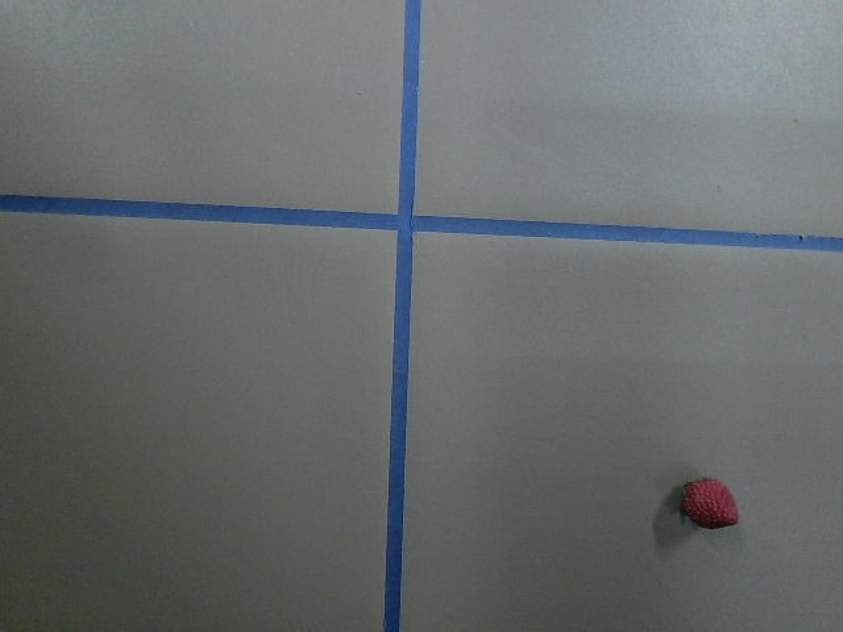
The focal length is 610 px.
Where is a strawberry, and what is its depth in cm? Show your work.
Pixel: (709, 506)
Endpoints: (683, 508), (733, 498)
Size in the image = sqrt((733 - 683)^2 + (508 - 498)^2) = 51 px
Actual size: about 3.0 cm
Distance = focal length * actual size / size in the image = 610 * 3.0 / 51 = 35.9 cm
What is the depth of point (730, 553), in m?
0.405
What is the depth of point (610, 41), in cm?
39.4
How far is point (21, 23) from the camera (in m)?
0.361
